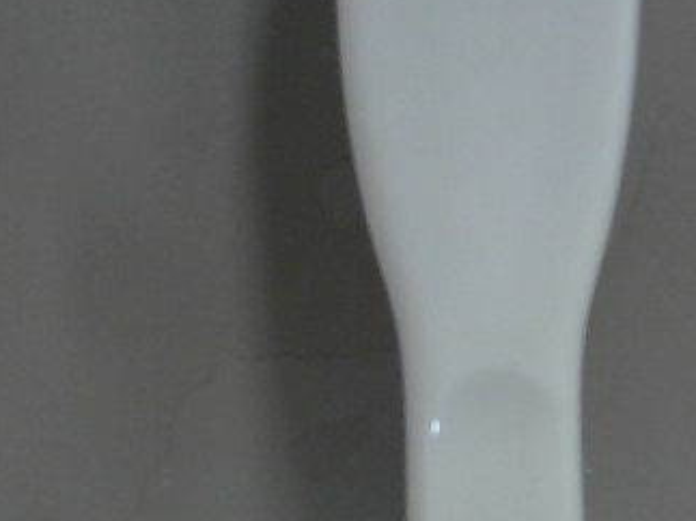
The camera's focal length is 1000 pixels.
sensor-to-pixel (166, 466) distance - 25 centimeters
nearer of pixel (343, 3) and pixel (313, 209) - pixel (343, 3)
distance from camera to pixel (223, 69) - 25 centimeters
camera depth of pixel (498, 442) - 12 centimeters
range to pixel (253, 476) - 25 centimeters
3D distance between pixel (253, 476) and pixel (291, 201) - 7 centimeters
